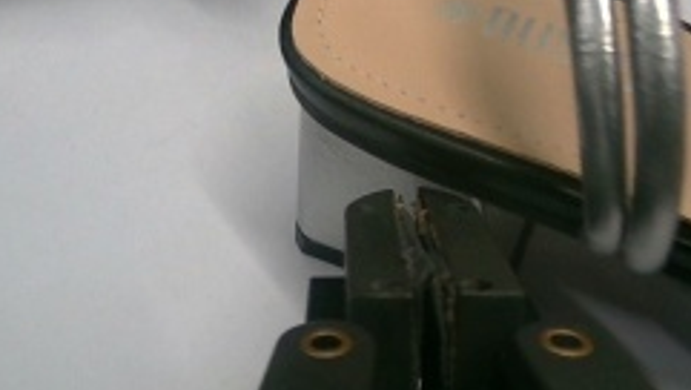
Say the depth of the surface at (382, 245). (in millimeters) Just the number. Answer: 82
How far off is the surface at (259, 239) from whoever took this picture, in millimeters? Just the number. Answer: 146
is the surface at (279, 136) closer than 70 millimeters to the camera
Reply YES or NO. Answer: NO
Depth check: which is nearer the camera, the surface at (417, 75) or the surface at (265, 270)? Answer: surface at (417, 75)
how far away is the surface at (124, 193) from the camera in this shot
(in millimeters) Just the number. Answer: 159
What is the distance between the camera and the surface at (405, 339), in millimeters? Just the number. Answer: 72
